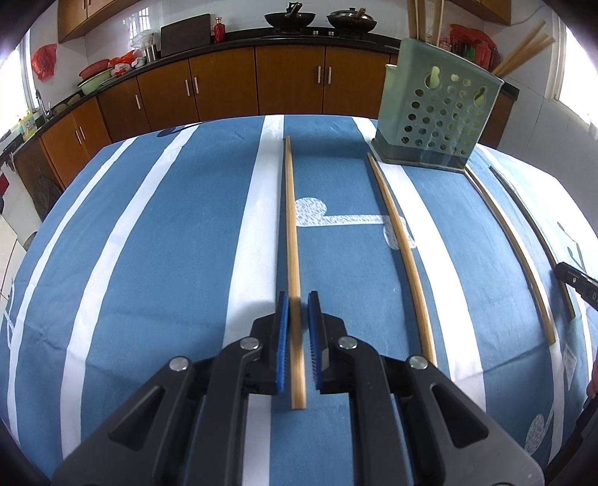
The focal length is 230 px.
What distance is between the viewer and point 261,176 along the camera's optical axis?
20.8cm

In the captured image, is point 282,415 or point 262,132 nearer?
point 282,415

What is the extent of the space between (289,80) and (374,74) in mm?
497

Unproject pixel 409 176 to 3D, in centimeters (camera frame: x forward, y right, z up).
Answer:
(21.9, 12.0, 7.3)

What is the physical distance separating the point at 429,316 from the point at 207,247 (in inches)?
6.18

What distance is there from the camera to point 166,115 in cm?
110.8

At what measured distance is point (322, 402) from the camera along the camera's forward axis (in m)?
0.095

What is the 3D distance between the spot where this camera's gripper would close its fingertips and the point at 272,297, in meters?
0.016

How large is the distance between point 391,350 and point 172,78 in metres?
1.526

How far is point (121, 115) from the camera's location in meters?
1.019

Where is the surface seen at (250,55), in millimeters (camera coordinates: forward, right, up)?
(904, -256, 1010)

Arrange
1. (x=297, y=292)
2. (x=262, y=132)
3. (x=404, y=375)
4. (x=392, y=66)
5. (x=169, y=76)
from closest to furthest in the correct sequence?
(x=404, y=375)
(x=297, y=292)
(x=392, y=66)
(x=262, y=132)
(x=169, y=76)

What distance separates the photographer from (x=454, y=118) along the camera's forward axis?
7.06 inches

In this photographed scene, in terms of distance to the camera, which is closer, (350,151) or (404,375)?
(404,375)

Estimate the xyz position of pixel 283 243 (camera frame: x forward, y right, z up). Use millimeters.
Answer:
(158, -10, 0)

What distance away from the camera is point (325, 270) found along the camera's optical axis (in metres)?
0.145

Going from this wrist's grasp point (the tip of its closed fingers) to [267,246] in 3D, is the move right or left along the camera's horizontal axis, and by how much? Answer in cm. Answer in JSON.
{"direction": "left", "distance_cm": 2.1}

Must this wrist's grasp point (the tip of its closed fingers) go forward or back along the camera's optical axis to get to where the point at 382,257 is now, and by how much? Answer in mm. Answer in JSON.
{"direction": "forward", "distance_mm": 22}

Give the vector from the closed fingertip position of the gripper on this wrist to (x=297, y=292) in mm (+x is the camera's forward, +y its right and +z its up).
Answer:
(1, 0, 7)

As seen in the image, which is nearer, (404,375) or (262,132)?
(404,375)

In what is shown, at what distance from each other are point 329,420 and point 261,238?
124mm

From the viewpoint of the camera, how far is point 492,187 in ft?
0.733

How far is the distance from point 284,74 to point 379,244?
127.3cm

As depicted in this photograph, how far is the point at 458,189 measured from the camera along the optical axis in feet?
0.693

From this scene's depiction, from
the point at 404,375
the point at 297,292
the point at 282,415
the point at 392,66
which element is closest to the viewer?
the point at 404,375

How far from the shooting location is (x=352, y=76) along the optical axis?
1.021 metres

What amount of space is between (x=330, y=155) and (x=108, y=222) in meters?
0.246
